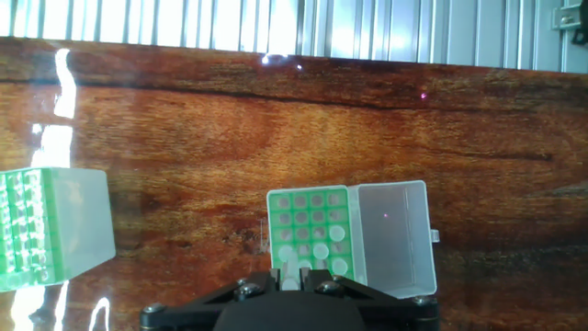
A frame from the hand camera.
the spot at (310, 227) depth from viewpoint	43.1 cm
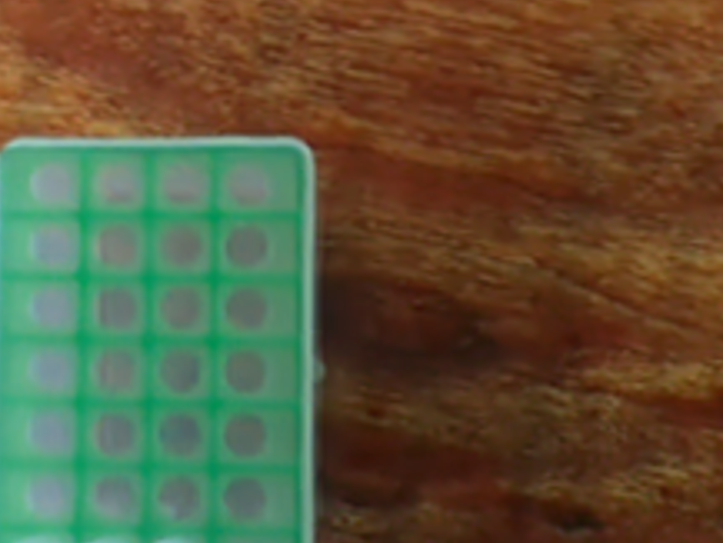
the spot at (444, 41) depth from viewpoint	53.9 cm
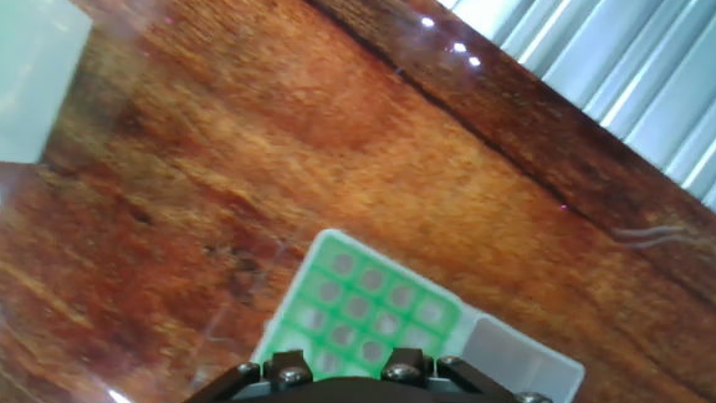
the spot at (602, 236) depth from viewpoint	43.3 cm
